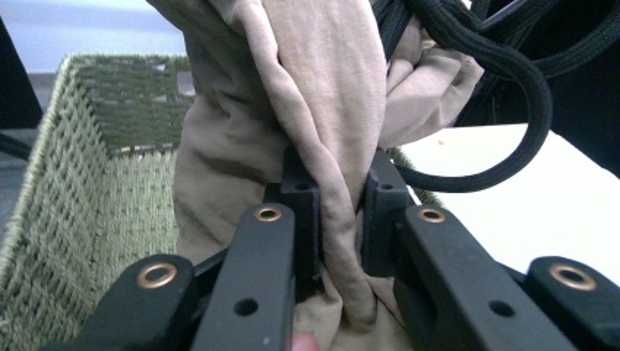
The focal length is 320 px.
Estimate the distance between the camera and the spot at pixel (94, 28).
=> 140.5 cm
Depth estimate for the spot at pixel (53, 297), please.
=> 18.9 cm
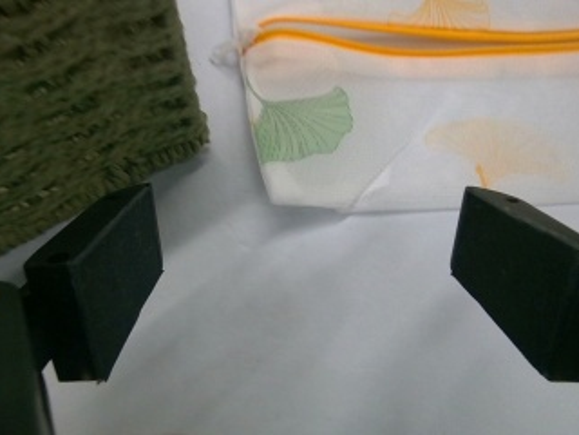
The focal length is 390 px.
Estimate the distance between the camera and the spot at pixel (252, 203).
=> 14.9 cm
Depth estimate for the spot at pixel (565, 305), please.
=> 7.3 cm
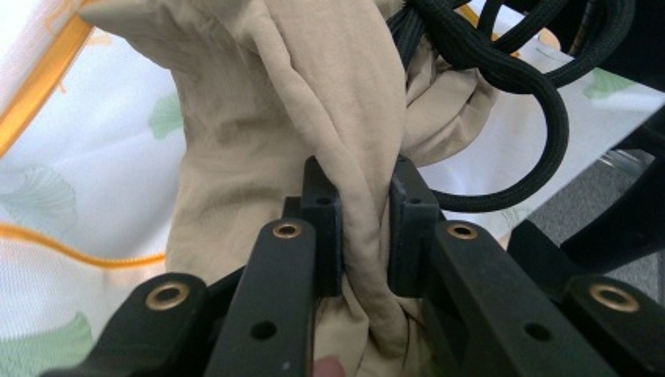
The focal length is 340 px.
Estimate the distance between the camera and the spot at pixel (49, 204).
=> 17.8 cm
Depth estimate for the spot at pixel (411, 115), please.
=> 11.5 cm
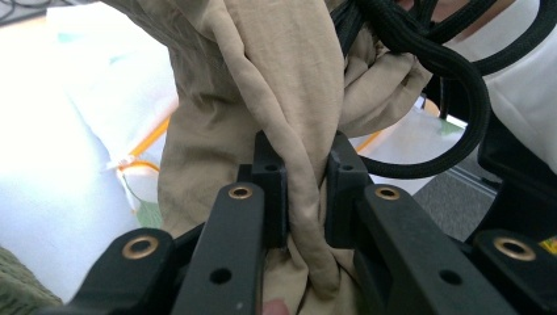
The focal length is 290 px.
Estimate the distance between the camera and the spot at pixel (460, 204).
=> 113.6 cm
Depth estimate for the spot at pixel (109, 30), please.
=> 41.5 cm
